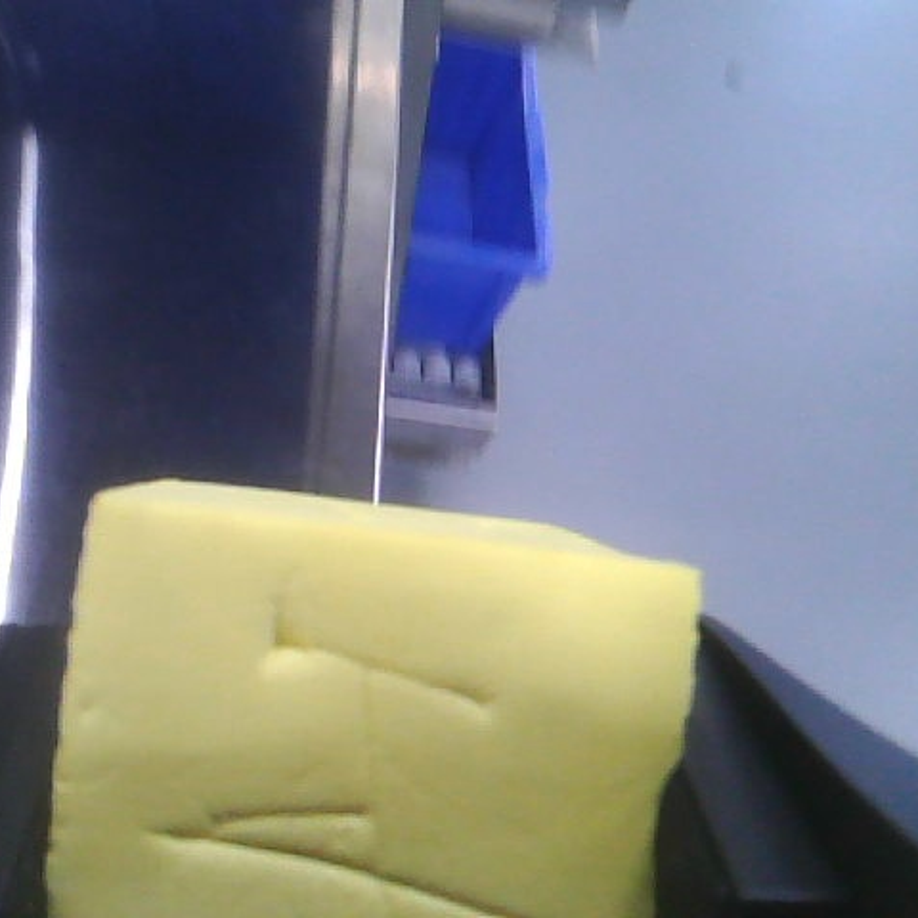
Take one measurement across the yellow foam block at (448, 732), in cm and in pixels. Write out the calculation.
True span: about 5.3 cm
Opposite edges: (65, 694), (676, 755)
Span in the image = sqrt((676 - 65)^2 + (755 - 694)^2) = 614 px
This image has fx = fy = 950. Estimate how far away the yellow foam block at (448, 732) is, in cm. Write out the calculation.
Distance from the camera = focal length * true span / span in the image = 950 * 5.3 / 614 = 8.2 cm
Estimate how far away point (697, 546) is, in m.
1.226
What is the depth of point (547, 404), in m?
1.305
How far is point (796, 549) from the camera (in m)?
1.242
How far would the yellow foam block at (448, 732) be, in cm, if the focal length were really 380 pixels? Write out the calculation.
Distance from the camera = focal length * true span / span in the image = 380 * 5.3 / 614 = 3.3 cm
